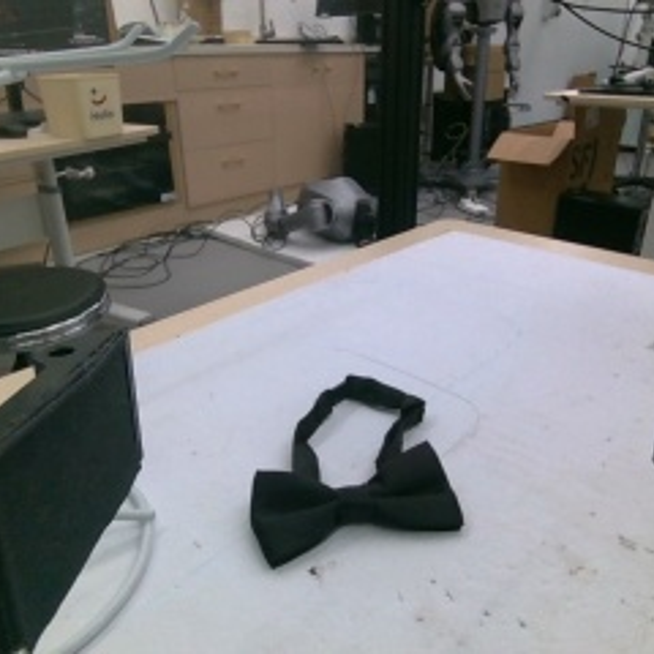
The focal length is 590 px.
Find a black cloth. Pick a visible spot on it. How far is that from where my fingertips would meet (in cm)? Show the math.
Where the fingertips would meet: at (388, 365), depth ≈ 11.4 cm
Black cloth: at (404, 500), depth ≈ 28.5 cm
Ahead = object depth - fingertip depth = 28.5 - 11.4 = 17.1 cm
Right of the fingertips ≈ 2.2 cm
Down from the fingertips ≈ 7.6 cm
Straight-line distance = sqrt(ahead^2 + right^2 + down^2) = sqrt(17.1^2 + 2.2^2 + 7.6^2) = 18.8 cm
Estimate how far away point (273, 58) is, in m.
2.968
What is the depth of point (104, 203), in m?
2.661
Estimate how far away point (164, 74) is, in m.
2.604
